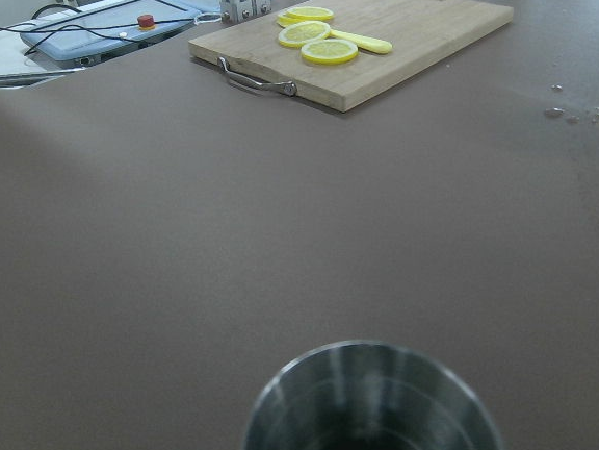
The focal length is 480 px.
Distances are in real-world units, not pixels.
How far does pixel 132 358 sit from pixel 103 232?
11.1 centimetres

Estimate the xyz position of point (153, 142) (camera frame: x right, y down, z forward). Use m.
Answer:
(-0.125, -0.071, 0.413)

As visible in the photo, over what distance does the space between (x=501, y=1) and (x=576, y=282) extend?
0.552m

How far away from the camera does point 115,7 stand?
101.6 cm

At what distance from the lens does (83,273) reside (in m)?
0.291

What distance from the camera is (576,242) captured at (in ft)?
0.966

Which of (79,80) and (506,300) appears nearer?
(506,300)

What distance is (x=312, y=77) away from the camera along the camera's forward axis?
0.458m

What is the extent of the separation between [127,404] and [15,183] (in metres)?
0.236

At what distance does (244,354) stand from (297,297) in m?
0.045

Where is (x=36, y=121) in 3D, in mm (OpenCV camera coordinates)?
(-248, -98, 455)

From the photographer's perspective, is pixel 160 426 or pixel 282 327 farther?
pixel 282 327

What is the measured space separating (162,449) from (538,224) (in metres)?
0.252

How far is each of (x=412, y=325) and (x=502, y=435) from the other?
66mm

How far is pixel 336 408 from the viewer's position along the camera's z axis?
0.627 feet

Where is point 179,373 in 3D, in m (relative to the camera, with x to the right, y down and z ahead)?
(-0.058, 0.072, 0.235)

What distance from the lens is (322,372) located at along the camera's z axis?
18.7cm

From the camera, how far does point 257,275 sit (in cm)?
28.4

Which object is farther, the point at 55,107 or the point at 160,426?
the point at 55,107

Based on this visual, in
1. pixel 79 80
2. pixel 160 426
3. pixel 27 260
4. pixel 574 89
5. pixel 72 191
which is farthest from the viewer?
pixel 79 80

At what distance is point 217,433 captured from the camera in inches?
8.27

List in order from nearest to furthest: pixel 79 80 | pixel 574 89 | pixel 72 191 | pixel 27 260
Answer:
pixel 27 260 → pixel 72 191 → pixel 574 89 → pixel 79 80

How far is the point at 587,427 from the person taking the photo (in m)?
0.205
